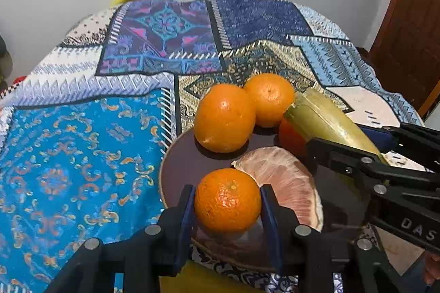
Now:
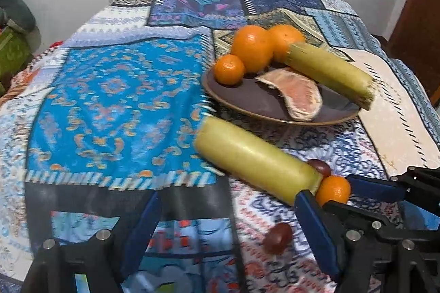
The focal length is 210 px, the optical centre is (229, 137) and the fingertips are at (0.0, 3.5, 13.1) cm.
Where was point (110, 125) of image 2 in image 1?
[57, 242]
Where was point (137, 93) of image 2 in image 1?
[79, 197]
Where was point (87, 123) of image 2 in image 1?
[32, 238]
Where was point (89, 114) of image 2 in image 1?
[32, 226]
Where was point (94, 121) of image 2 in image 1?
[39, 236]
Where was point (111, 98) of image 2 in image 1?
[52, 203]
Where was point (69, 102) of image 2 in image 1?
[9, 207]
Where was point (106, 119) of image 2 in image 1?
[51, 234]
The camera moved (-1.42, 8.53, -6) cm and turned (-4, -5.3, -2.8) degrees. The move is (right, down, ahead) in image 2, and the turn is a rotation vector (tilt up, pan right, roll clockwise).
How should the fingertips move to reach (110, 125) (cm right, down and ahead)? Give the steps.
In image 1: (57, 242)
Lens distortion: too large to triangulate
Depth by eye ≈ 19.2 cm
Right of the camera ≈ -12.3 cm
Down from the camera ≈ -1.2 cm
Offset = (right, down, depth) - fingertips = (-12.3, -1.2, 19.2) - (0.0, 3.5, 13.1) = (-12.3, -4.7, 6.1) cm
Would closing now pinch that exact spot? no
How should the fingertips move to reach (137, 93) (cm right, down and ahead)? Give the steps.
In image 1: (79, 197)
Lens distortion: too large to triangulate
Depth by eye ≈ 22.1 cm
Right of the camera ≈ -10.6 cm
Down from the camera ≈ -5.1 cm
Offset = (right, down, depth) - fingertips = (-10.6, -5.1, 22.1) - (0.0, 3.5, 13.1) = (-10.6, -8.6, 9.0) cm
Would closing now pinch that exact spot? no
